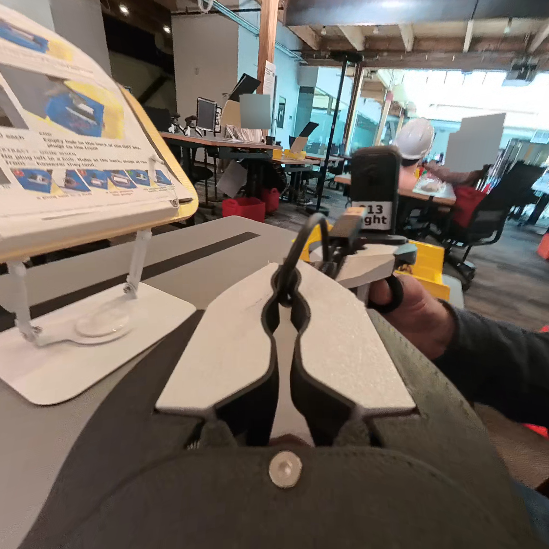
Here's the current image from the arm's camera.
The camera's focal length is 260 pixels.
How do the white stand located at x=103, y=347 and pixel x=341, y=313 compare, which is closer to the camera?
Pixel x=341, y=313 sits closer.

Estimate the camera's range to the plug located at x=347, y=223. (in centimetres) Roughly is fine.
Estimated at 16 cm.

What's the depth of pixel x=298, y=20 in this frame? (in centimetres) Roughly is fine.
The camera is 395 cm from pixel x=298, y=20.

